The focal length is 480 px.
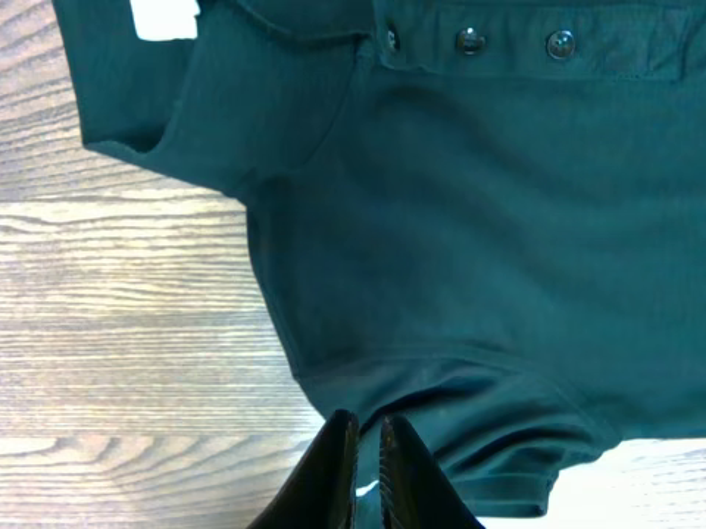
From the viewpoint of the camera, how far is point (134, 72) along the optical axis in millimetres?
224

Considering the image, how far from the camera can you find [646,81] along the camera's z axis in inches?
7.94

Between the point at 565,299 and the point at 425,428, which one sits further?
the point at 425,428

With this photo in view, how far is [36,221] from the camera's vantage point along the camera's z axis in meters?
0.262

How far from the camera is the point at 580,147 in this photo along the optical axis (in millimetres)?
216

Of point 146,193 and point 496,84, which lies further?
point 146,193

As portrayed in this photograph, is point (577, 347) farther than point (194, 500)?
No

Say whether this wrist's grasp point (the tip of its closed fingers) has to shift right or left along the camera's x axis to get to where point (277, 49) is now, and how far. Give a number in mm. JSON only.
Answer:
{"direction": "left", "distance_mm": 32}

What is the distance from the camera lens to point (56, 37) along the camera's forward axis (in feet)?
0.735

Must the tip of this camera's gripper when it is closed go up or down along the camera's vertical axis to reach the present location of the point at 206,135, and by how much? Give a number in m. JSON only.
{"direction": "up", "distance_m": 0.084}

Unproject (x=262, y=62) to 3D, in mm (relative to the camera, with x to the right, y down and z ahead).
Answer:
(-34, -76, 182)

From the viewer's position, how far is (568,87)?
0.678 ft

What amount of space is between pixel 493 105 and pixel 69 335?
0.270m

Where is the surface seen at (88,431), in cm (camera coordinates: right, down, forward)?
(-17.4, 11.0, 32.0)

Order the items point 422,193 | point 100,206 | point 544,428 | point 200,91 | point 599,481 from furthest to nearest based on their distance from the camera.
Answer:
point 599,481, point 544,428, point 100,206, point 422,193, point 200,91

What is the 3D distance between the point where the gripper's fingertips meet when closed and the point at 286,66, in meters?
0.148

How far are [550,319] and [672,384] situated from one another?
0.271 feet

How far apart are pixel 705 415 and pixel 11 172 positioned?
0.403 metres

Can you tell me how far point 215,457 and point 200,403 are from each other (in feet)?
0.149

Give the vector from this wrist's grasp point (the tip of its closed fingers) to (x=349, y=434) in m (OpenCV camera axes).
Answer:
(-0.003, -0.004, -0.010)

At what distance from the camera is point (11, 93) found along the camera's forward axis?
236 mm

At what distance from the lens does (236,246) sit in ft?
0.842

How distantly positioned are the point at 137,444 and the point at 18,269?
133 mm

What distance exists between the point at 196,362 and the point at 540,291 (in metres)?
0.201

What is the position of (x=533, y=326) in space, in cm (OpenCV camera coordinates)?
(9.8, 3.4, 25.5)

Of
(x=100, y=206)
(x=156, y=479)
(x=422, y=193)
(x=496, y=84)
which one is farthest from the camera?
(x=156, y=479)

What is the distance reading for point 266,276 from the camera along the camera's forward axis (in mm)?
256
